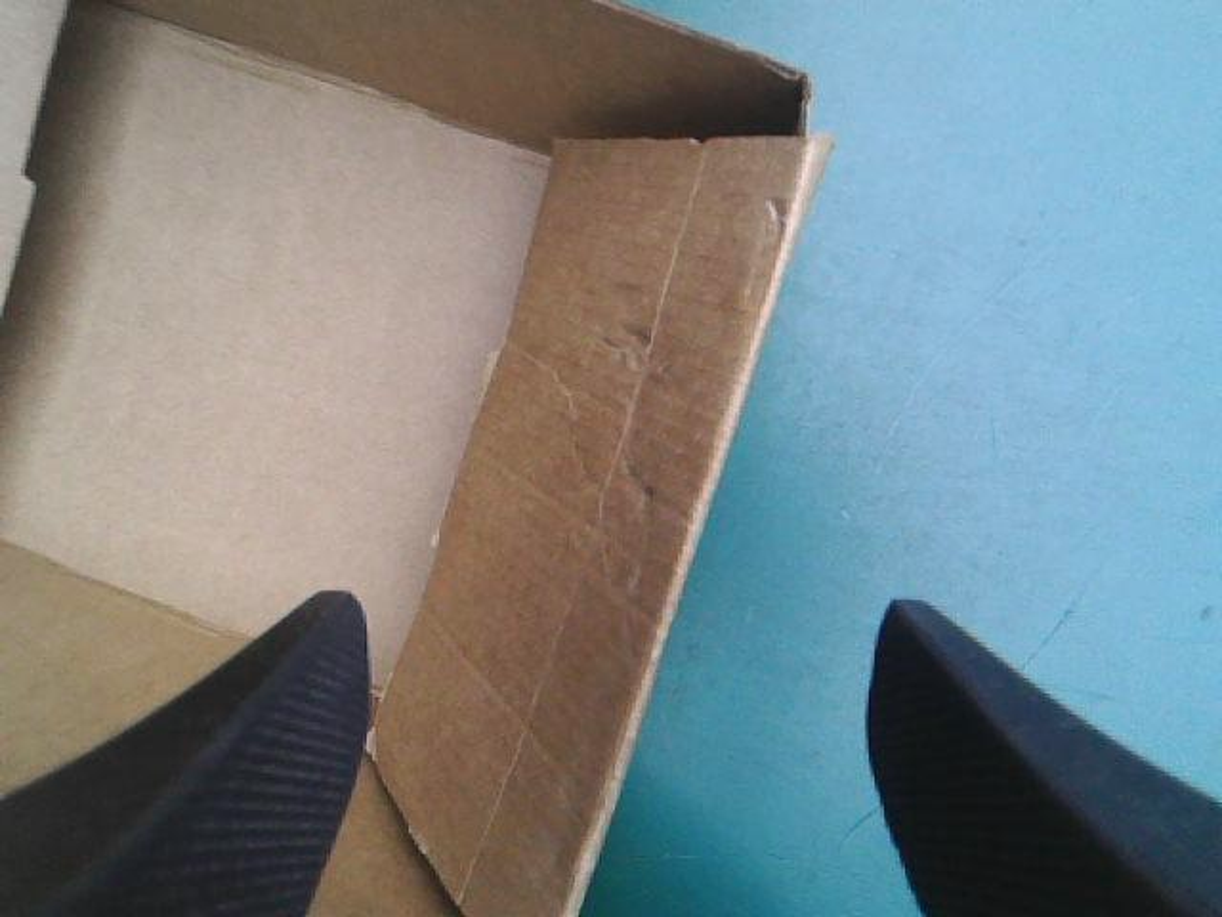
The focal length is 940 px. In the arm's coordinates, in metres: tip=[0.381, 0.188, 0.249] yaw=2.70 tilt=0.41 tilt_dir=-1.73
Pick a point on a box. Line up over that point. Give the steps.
Box: at (392, 295)
Spot straight below the gripper: (674, 539)
Offset right in the picture ≈ -0.084 m
Offset up in the picture ≈ 0.071 m
Picture right, in the arm's axes = (cos(yaw), sin(yaw)) = (cos(2.70), sin(2.70)) = (-0.904, 0.427)
Picture up, in the arm's axes = (-sin(yaw), cos(yaw)) = (-0.427, -0.904)
Move = offset right × picture right + offset up × picture up = -0.084 × (-0.904, 0.427) + 0.071 × (-0.427, -0.904) = (0.046, -0.100) m
New position = tip + move = (0.381, 0.188) + (0.046, -0.100) = (0.427, 0.088) m
Distance to move = √(0.046² + (-0.100)²) = 0.110 m
Lined up before moving (within 0.02 m)? 0.110 ≥ 0.02, so no
